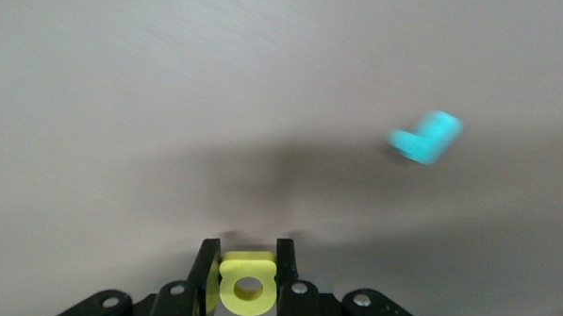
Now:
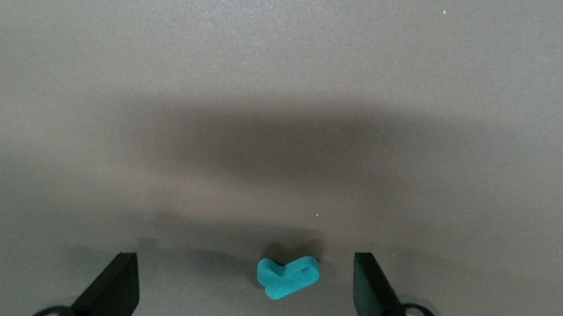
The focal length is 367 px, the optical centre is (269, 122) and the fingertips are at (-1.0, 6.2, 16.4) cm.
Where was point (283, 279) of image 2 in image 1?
[425, 137]
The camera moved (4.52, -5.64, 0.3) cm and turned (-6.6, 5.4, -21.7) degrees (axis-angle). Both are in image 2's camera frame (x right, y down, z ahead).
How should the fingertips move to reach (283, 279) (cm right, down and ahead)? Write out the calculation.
Same point in image 1: (425, 137)
Lens distortion: small
With the camera's turn undone = (425, 137) rotated by (6.6, -5.4, 21.7) degrees = (377, 144)
Shift in y = 144 - 279 = -135 px
Pixels from centre = 144 - 122 = 22 px
Depth = (focal length * move down - pixels from centre * move ahead) / shift = (367 * (-5.64) - 22 * 0.3) / (-135) = (-2069.88 - 6.6) / (-135) = -2076.48 / (-135) = 15.4 cm
Right of the camera = (x - centre x) * depth / focal length = (283 - 269) * 15.4 / 367 = 0.6 cm
Down from the camera = (y - centre y) * depth / focal length = (279 - 122) * 15.4 / 367 = 6.6 cm
From the fingertips = (right, down, depth) - fingertips = (0.6, 6.6, 15.4) - (-1.0, 6.2, 16.4) = (1.6, 0.4, -1.0) cm
If I closed now, would that point be between the fingertips? yes
